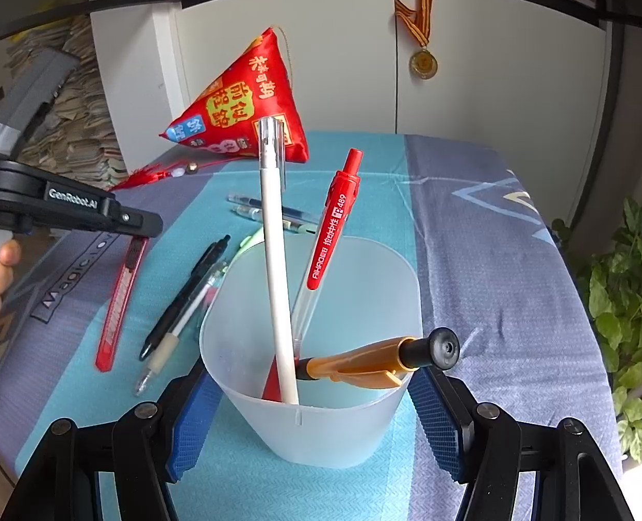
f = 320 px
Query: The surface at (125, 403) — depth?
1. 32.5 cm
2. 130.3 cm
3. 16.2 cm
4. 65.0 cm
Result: 3.
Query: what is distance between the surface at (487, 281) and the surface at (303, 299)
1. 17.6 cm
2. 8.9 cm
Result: 1.
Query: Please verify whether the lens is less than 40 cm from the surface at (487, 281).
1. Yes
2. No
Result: 1.
